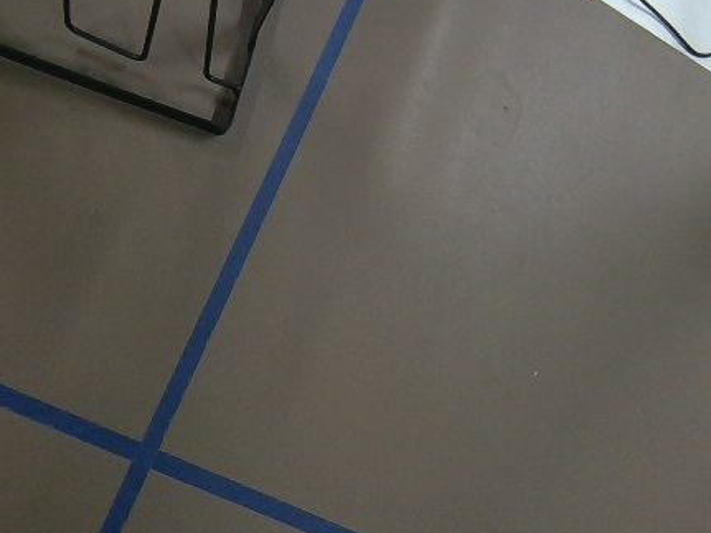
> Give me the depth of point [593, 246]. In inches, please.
20.2 in
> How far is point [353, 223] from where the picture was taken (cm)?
45.2 cm
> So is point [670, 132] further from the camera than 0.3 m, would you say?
Yes
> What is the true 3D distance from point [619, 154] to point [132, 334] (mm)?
344 mm
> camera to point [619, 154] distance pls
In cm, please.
53.1 cm
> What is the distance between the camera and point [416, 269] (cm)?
46.3 cm
